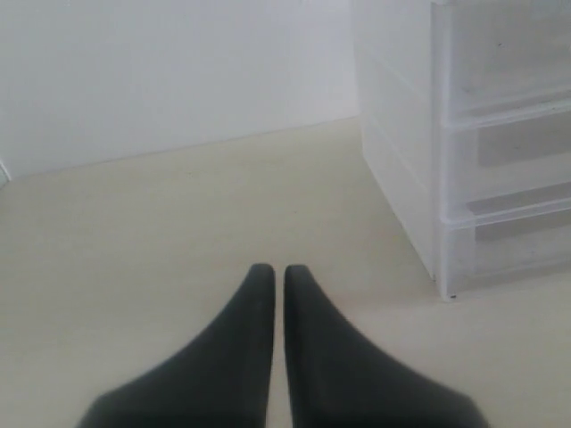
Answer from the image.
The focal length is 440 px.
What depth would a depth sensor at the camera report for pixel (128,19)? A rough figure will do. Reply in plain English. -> Approximately 55 cm.
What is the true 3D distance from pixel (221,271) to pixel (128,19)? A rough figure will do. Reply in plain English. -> Around 35 cm, point to point.
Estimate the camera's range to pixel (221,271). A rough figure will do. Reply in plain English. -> Looks like 40 cm.
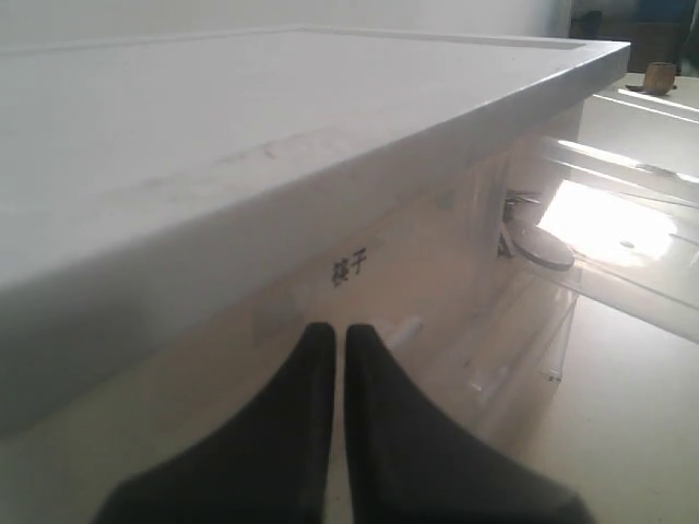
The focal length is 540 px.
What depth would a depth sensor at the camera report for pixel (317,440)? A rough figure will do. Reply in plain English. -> Approximately 7 cm.
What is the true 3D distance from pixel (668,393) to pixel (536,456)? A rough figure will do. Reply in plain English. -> Around 13 cm, point to point.
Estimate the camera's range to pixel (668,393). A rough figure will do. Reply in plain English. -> Looks like 39 cm.
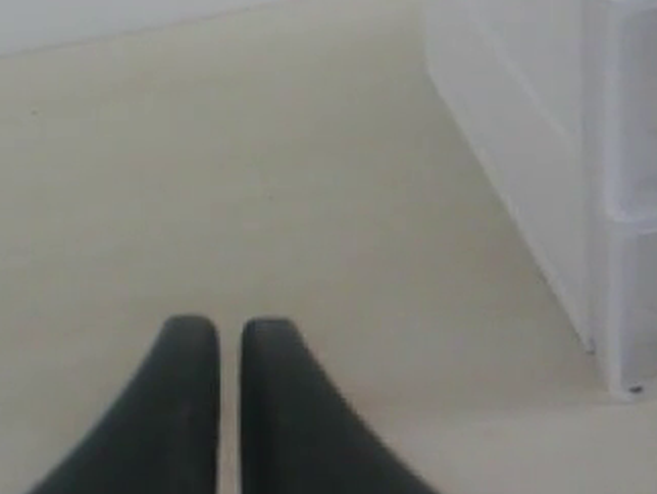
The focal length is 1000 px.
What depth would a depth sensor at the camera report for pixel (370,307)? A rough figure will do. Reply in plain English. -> Approximately 39 cm.
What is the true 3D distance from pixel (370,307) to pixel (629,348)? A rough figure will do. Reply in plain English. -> Around 10 cm, point to point.
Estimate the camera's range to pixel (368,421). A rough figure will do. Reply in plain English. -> Looks like 35 cm.
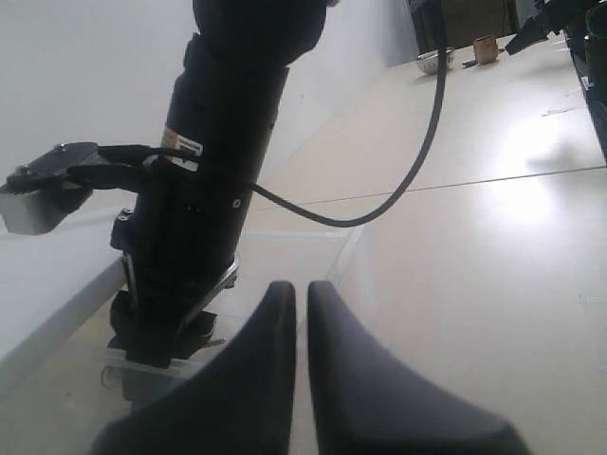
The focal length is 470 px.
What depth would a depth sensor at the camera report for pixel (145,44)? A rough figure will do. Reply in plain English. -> Approximately 78 cm.
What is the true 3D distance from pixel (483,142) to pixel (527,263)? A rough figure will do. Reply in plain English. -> Around 45 cm, point to point.
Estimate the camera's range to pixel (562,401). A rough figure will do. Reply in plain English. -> Looks like 38 cm.
